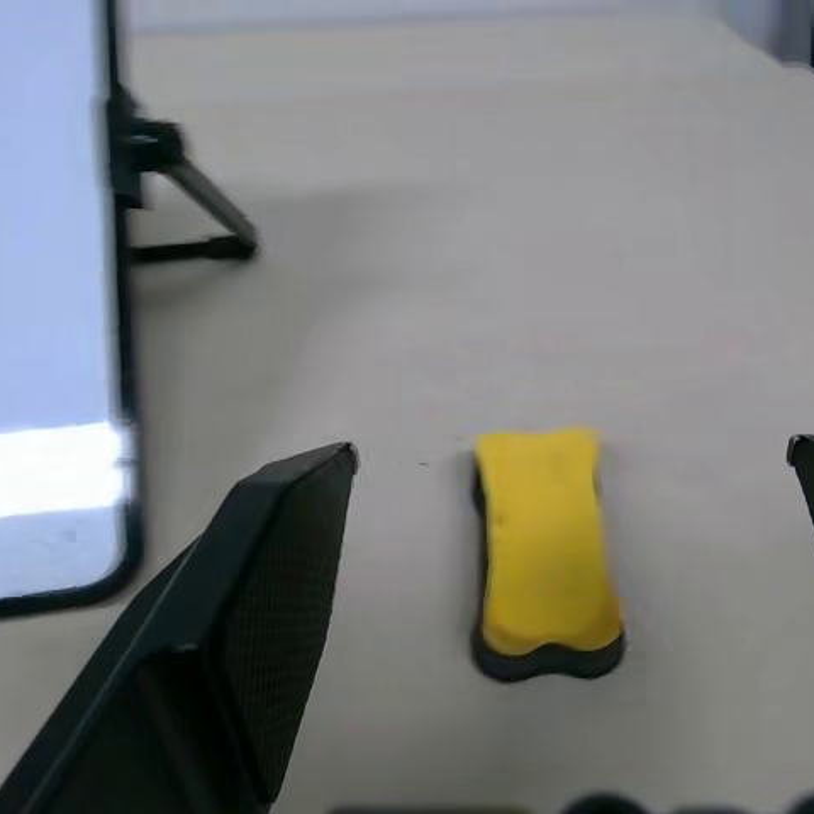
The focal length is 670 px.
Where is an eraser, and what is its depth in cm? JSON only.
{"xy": [545, 546], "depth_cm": 18.2}
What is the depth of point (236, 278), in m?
0.286
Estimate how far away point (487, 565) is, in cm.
19.2
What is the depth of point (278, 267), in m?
0.293
